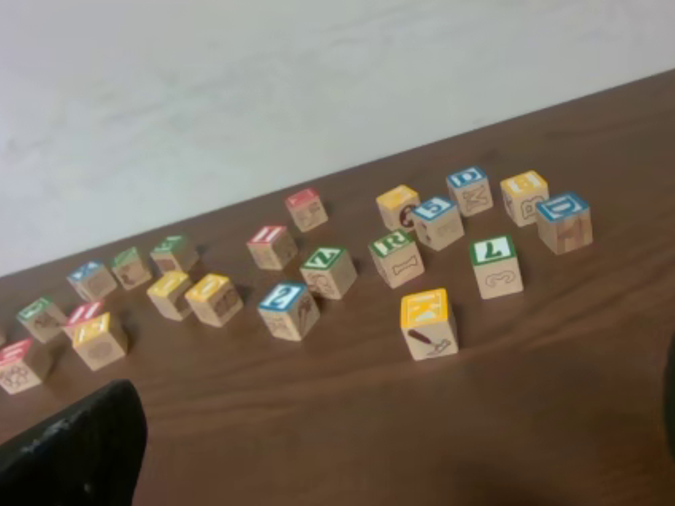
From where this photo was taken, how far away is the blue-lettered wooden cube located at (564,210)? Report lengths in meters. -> 0.371
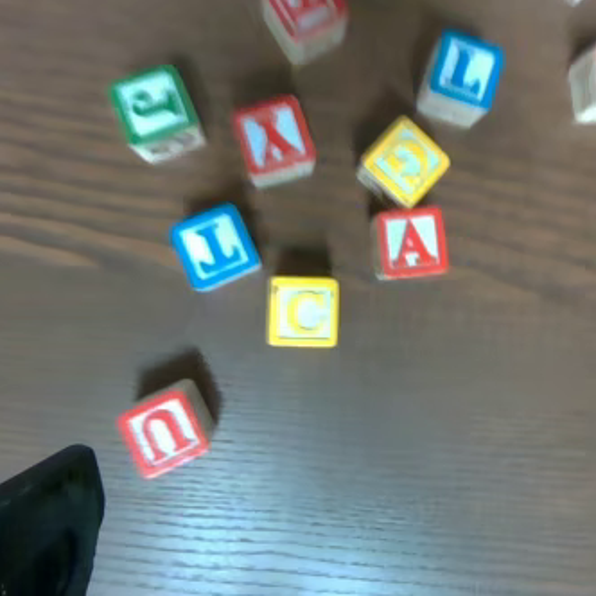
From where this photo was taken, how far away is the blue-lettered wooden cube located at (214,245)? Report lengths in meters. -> 0.253
